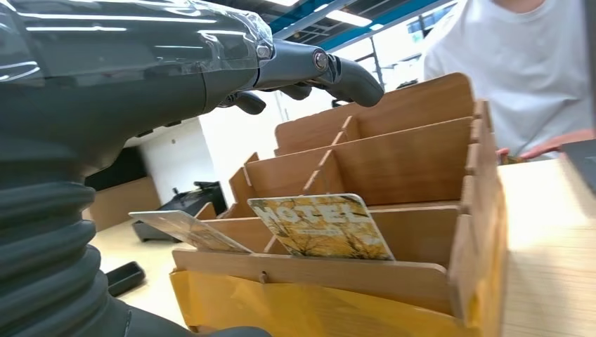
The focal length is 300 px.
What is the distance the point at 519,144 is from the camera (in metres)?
0.663

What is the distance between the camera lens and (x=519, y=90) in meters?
0.627

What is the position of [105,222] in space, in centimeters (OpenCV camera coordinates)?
(-60.5, 17.5, 94.6)

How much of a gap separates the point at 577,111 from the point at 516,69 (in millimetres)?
142

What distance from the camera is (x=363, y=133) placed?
26.4cm

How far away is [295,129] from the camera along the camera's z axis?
0.303 meters

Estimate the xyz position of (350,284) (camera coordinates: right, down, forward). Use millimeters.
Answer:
(22, 51, 130)

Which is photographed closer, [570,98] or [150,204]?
[570,98]

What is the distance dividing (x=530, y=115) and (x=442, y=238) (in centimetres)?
67.4

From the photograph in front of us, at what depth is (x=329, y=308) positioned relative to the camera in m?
0.140

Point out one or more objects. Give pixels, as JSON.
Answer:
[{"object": "hotel key card", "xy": [320, 226]}]

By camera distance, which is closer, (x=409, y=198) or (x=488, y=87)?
(x=409, y=198)

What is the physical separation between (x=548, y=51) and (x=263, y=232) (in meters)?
0.692

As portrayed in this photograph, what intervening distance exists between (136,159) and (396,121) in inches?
40.82

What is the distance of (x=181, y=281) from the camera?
21.5cm

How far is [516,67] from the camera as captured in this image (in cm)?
61.3

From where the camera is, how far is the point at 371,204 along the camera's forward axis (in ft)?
0.736

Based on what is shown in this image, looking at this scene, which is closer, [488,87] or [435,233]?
[435,233]
